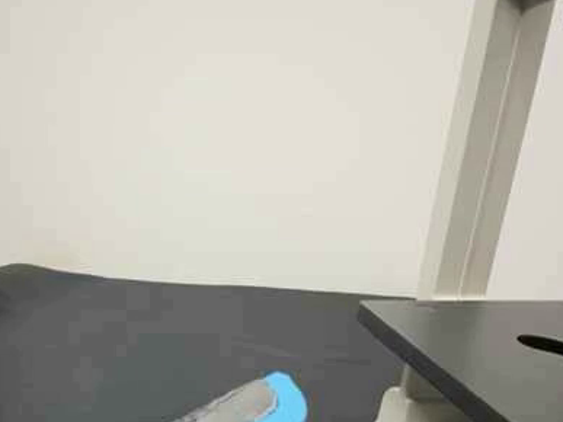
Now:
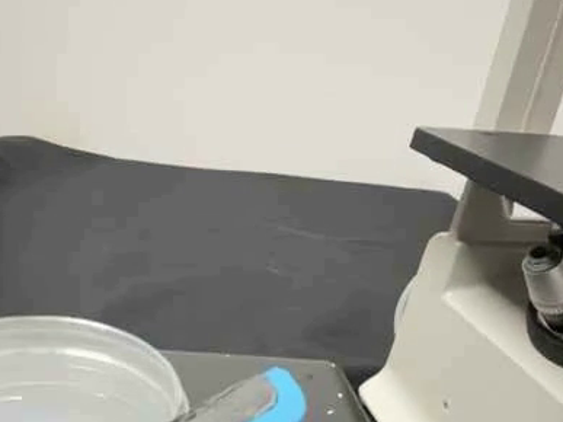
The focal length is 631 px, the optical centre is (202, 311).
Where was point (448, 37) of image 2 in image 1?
[411, 163]
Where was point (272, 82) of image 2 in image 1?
[251, 206]
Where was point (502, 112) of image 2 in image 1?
[439, 280]
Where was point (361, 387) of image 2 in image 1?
out of view
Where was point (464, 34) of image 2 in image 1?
[425, 160]
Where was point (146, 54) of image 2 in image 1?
[134, 186]
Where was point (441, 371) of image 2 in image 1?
out of view
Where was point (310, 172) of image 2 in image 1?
[292, 285]
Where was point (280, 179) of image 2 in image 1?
[262, 295]
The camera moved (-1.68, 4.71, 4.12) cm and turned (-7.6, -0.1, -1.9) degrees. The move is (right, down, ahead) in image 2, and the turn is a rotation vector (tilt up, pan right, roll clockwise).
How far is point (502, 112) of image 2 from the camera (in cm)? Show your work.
Match in image 1: (439, 280)
Lens distortion: small
Corrected for the turn = (439, 280) rotated by (7.6, 0.1, 1.9) degrees = (446, 203)
Disparity in y = 203 - 112 = 91 px
Pixels from centre = 203 - 311 = -108 px
Depth = (focal length × move down - pixels from centre × move ahead) / disparity = (631 × 4.71 - (-108) × 4.12) / 91 = (2972.01 - (-444.96)) / 91 = 3416.97 / 91 = 37.5 cm
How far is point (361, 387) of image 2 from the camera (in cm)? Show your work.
Match in image 1: out of view, so can't triangulate
Depth ≈ 44.3 cm
